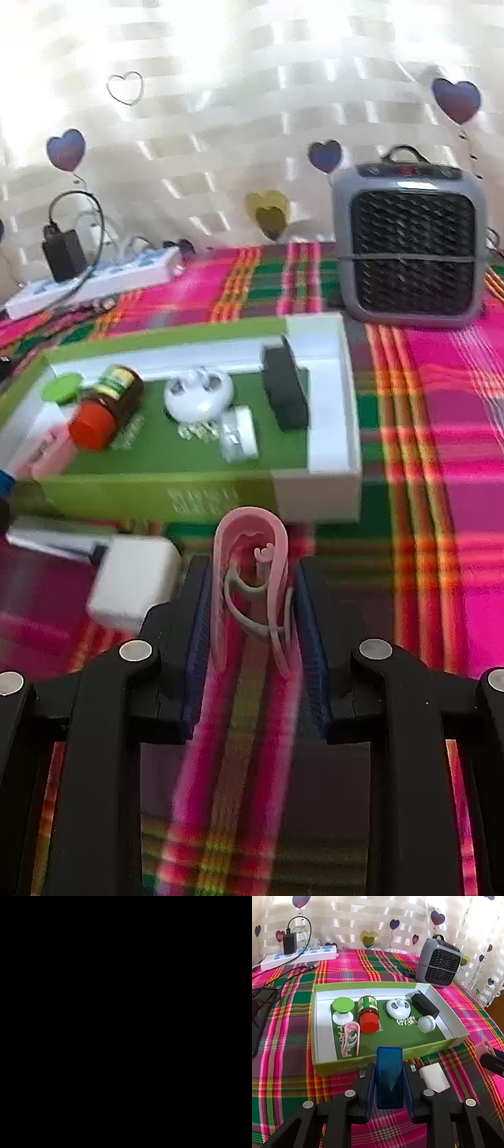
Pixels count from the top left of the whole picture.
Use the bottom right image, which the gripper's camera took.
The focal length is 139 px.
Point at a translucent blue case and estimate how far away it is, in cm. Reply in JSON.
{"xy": [389, 1080], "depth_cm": 10.3}
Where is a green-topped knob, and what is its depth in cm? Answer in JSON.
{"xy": [342, 1010], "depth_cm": 18.4}
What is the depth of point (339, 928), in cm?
36.5
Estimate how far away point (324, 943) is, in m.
0.388
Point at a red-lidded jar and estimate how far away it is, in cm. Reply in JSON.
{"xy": [367, 1015], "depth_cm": 19.0}
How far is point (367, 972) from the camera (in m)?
0.326
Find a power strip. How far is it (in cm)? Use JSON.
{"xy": [301, 959], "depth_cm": 30.7}
